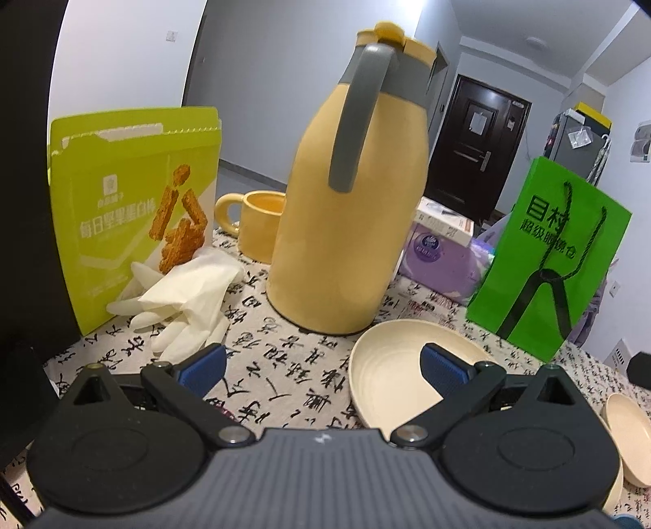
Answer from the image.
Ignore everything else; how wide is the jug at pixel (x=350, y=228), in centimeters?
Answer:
Side to side, the width of the jug at pixel (x=350, y=228) is about 13 centimeters.
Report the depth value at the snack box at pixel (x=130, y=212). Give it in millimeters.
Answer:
In this image, the depth of the snack box at pixel (x=130, y=212) is roughly 242 millimeters.
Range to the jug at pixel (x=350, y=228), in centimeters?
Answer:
The estimated depth of the jug at pixel (x=350, y=228) from the camera is 27 centimeters.
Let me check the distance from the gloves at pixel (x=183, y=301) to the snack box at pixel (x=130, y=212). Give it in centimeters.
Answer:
In the real scene, the gloves at pixel (x=183, y=301) and the snack box at pixel (x=130, y=212) are separated by 10 centimeters, point to point.
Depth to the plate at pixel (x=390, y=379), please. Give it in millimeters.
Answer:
The estimated depth of the plate at pixel (x=390, y=379) from the camera is 300 millimeters.
